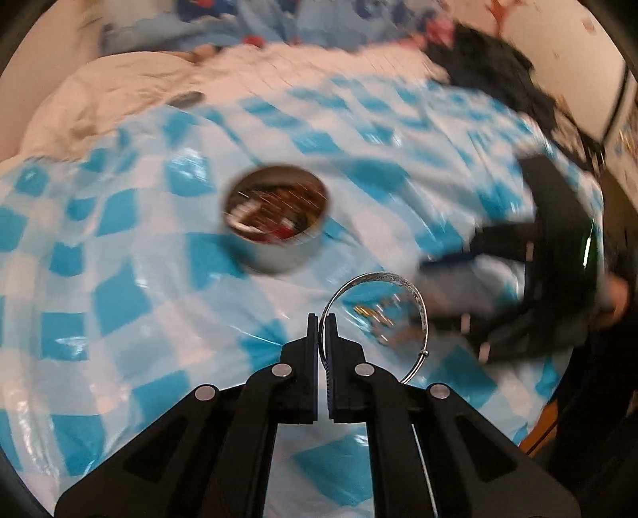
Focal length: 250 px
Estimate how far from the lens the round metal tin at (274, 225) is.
8.7 in

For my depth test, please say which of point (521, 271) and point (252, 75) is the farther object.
Point (252, 75)

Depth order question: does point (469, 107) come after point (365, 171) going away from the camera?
Yep

